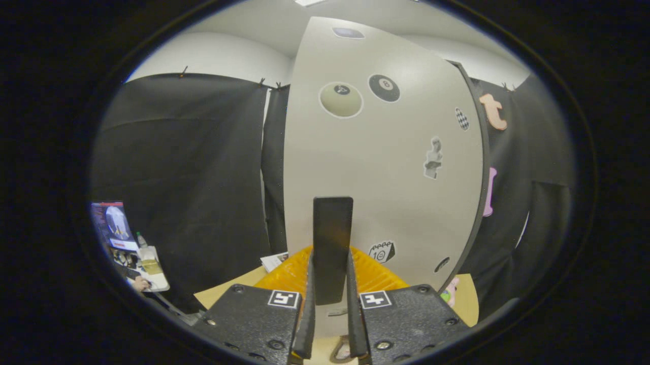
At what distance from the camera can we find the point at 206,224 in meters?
0.734

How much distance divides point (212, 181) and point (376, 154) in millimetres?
931

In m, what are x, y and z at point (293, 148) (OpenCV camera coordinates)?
(-0.034, -0.042, 0.144)

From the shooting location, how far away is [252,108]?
36.17 inches

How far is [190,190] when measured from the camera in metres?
0.653

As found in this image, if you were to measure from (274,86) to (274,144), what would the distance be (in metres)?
0.605

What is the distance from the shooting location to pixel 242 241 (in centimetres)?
93.5

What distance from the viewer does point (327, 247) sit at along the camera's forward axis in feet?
0.422

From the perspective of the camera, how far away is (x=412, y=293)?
0.206ft

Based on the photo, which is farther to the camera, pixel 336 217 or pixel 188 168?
pixel 188 168

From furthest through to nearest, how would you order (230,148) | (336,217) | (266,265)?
(230,148) > (266,265) > (336,217)

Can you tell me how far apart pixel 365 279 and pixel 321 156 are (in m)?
0.121

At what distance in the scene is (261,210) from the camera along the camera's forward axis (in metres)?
1.066

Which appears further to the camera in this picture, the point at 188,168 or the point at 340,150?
the point at 188,168

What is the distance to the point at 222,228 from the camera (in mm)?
819

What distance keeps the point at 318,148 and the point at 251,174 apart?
0.983 metres

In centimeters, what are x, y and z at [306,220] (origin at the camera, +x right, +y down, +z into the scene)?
(-2.3, 3.3, 15.1)
